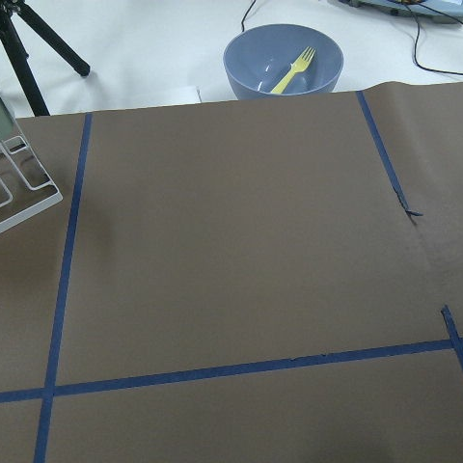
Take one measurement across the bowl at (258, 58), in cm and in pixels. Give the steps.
True span ≈ 19.4 cm
Edge pixels: (224, 64), (341, 54)
Span in pixels = sqrt((341 - 224)^2 + (64 - 54)^2) = 117 px
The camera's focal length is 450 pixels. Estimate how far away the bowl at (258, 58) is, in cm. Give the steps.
Distance from the camera = focal length * true span / span in pixels = 450 * 19.4 / 117 = 74.6 cm
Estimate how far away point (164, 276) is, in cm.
49.4
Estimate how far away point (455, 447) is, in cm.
39.5
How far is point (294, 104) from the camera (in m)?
0.66
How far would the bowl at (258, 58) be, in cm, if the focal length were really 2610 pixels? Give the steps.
Distance from the camera = focal length * true span / span in pixels = 2610 * 19.4 / 117 = 432.8 cm
